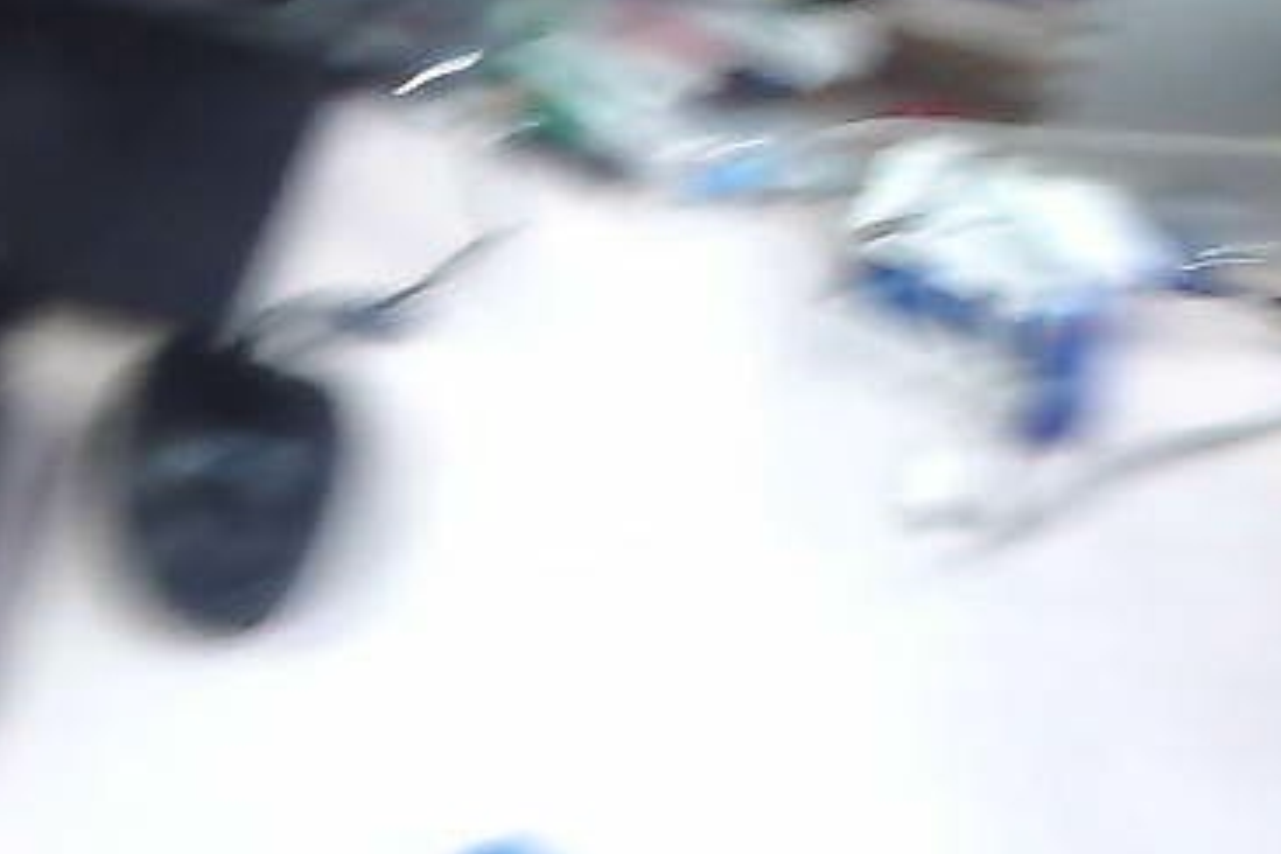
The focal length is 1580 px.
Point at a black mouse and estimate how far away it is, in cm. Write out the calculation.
Position in the image: (232, 439)
Opposite edges: (126, 455), (319, 519)
Size in pixels = sqrt((319 - 126)^2 + (519 - 455)^2) = 203 px
True size: about 4.7 cm
Distance = focal length * true size / size in pixels = 1580 * 4.7 / 203 = 36.6 cm
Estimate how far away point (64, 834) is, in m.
0.321
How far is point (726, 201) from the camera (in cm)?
64.6
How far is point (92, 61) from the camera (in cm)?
56.9
